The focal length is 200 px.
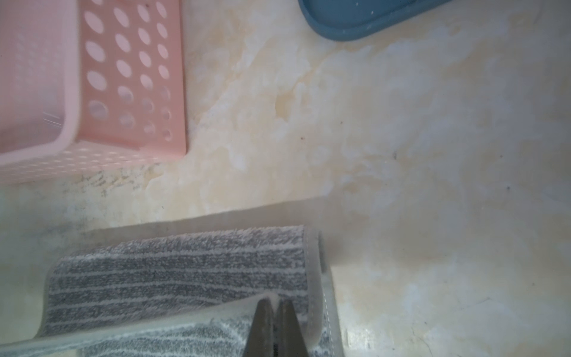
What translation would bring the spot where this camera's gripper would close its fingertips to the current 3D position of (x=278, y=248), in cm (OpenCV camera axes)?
(-0.3, -1.0, 4.1)

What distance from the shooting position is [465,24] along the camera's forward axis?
0.370ft

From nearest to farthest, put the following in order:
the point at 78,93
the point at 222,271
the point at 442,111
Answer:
the point at 78,93 < the point at 442,111 < the point at 222,271

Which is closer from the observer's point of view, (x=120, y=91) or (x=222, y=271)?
(x=120, y=91)

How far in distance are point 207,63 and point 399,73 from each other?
0.145m

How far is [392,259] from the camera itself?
12.5cm

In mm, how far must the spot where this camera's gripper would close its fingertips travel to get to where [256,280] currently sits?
51

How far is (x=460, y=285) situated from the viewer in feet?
0.376

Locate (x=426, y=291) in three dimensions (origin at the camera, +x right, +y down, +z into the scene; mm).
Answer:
(86, 59, 120)

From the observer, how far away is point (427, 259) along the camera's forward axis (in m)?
0.119

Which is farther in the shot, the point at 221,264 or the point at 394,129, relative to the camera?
the point at 221,264

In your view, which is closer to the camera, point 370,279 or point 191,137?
point 370,279

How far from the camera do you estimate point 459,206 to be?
0.376 ft

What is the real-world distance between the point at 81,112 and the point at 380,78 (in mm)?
164

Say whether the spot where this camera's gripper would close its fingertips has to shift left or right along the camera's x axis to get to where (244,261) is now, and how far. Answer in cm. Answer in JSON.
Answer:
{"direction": "left", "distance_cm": 2.8}

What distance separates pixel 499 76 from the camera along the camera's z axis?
0.109 metres

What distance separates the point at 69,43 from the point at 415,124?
186 millimetres

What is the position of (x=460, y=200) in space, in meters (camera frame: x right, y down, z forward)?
(0.102, 0.008, 0.114)

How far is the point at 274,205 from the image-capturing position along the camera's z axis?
0.489 feet

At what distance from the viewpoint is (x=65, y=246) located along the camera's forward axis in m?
0.227

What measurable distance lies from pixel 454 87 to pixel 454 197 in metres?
0.059

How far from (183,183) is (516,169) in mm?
223

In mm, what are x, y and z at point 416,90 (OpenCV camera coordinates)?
(81, -53, 121)

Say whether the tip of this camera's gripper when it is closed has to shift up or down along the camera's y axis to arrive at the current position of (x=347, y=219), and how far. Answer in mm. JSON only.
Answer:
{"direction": "up", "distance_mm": 29}

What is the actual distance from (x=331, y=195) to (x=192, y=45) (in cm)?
16.5

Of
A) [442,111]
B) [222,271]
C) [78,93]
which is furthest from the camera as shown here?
[222,271]

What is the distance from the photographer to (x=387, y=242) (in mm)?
126
